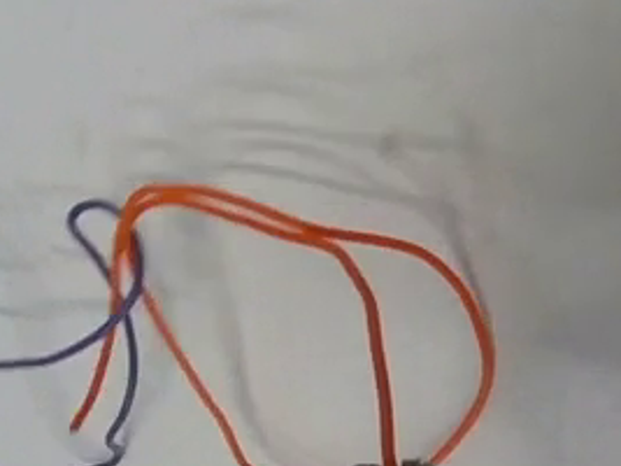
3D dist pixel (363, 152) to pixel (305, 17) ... 26 mm
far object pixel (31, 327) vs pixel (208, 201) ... pixel (31, 327)
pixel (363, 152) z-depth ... 188 mm
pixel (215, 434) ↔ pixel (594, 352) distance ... 97 mm
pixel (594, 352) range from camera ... 170 mm
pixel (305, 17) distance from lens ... 188 mm
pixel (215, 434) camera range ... 231 mm
